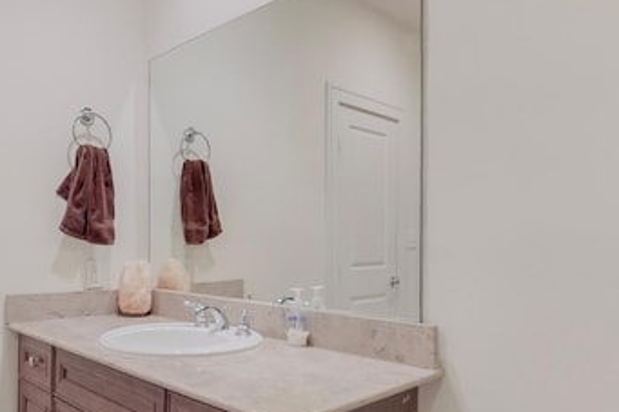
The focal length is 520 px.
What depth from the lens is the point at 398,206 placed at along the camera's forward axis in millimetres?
1474

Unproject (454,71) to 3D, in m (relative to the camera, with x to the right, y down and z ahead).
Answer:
(0.34, -0.32, 1.39)

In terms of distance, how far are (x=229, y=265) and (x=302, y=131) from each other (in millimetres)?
562

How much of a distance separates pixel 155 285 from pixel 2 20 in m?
1.17

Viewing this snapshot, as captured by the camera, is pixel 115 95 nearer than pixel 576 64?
No

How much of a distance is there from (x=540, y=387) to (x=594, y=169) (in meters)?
0.47

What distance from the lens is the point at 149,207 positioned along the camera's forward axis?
2180mm

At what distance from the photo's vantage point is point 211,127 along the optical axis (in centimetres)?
203

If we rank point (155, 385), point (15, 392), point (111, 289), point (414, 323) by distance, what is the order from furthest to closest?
point (111, 289) > point (15, 392) > point (414, 323) > point (155, 385)

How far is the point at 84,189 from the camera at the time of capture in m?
1.92

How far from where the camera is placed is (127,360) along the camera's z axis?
126 cm

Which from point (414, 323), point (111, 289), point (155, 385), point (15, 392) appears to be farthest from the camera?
point (111, 289)

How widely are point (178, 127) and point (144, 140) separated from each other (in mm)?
214

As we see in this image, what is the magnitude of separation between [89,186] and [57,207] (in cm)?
16

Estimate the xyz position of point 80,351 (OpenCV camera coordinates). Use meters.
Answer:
(-0.65, 0.41, 1.35)

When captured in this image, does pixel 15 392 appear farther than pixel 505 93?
Yes

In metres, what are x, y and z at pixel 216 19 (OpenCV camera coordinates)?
(-0.36, -0.70, 1.98)

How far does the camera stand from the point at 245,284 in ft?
6.00

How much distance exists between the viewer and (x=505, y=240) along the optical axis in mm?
1286

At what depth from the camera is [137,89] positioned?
223 centimetres

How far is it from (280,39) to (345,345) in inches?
40.4

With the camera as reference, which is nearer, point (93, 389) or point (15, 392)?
point (93, 389)

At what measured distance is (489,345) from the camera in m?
1.29
